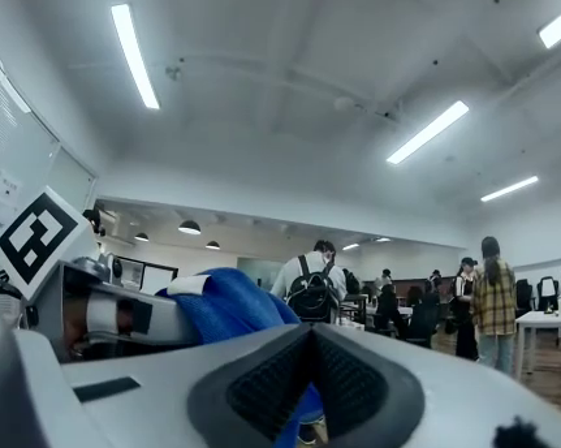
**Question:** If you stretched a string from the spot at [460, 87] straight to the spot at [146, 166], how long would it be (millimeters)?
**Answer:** 4755 mm.

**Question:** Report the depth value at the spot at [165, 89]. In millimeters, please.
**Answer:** 2563 mm.

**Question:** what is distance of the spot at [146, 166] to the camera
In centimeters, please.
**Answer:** 295.5 cm.

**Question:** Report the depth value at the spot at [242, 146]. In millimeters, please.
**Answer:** 3314 mm.

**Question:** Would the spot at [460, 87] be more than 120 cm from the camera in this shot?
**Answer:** Yes.

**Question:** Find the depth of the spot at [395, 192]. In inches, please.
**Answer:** 145.1 in.

